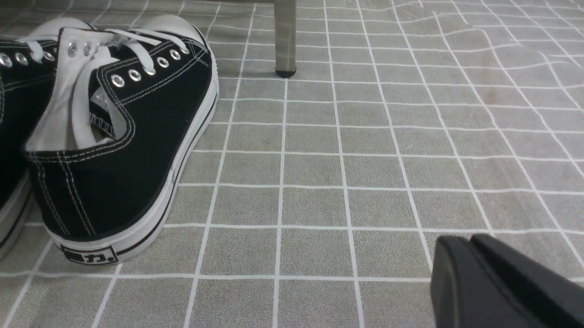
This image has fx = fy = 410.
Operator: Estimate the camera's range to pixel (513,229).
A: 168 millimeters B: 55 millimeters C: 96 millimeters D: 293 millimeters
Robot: D: 293 millimeters
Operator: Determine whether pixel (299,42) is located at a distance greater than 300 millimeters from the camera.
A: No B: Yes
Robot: B: Yes
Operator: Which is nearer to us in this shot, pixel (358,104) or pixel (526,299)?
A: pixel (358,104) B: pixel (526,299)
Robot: B: pixel (526,299)
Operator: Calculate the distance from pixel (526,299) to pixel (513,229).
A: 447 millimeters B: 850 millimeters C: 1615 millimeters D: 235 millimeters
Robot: D: 235 millimeters
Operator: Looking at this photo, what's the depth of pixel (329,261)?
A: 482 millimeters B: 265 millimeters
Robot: B: 265 millimeters
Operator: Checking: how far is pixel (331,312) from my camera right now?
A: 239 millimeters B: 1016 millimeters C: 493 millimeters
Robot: A: 239 millimeters
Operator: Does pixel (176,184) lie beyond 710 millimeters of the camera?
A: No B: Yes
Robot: A: No
